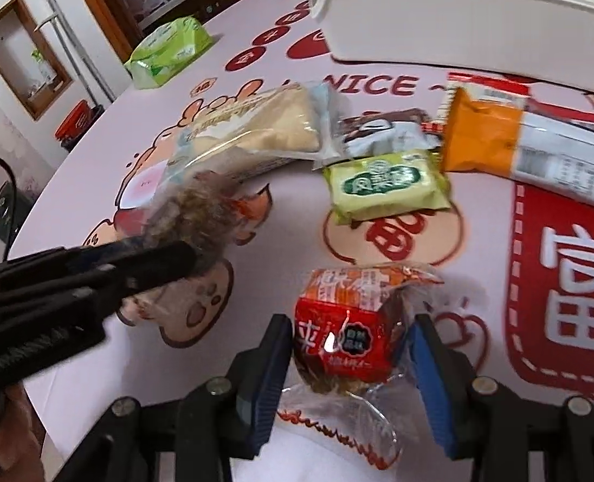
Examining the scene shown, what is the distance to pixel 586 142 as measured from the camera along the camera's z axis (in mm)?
119

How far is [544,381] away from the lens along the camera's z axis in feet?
0.354

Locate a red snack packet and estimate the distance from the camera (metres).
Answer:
(349, 330), 0.099 metres

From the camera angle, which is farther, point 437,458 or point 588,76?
point 588,76

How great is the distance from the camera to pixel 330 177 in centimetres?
19.3

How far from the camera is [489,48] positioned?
203 mm

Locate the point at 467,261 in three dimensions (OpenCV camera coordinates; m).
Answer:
(0.087, 0.011, 0.153)

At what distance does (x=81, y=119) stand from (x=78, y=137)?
2.94 inches

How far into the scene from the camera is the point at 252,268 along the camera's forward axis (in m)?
0.198

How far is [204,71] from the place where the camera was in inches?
16.23

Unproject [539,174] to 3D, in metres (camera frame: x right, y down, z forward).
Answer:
(0.129, -0.037, 0.141)

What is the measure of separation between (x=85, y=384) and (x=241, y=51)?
1.427 feet

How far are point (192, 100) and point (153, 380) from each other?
12.52 inches

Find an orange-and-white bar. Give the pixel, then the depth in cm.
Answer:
[539,145], 13.6 cm

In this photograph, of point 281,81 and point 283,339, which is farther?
point 281,81

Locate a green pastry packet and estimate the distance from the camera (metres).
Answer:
[385, 183], 0.175 metres

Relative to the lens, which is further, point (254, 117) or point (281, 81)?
point (281, 81)

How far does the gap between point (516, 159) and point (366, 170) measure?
87 millimetres

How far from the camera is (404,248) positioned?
0.170m

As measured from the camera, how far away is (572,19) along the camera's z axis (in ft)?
0.442
